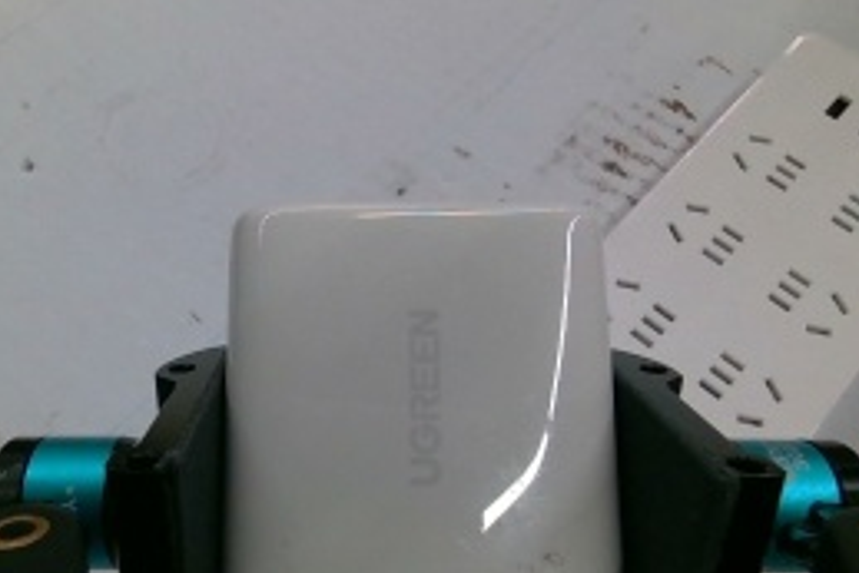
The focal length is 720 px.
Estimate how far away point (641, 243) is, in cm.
23.9
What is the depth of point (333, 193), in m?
0.28
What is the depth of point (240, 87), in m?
0.30
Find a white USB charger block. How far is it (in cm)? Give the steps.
Pixel: (426, 485)
Edges: (230, 410), (611, 410)
Apparent span = 611 - 230 = 381 px
Physical span ≈ 4.9 cm
Distance from the camera = focal length × physical span / apparent span = 720 × 4.9 / 381 = 9.3 cm
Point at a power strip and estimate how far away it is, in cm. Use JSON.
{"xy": [771, 256], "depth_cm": 23.8}
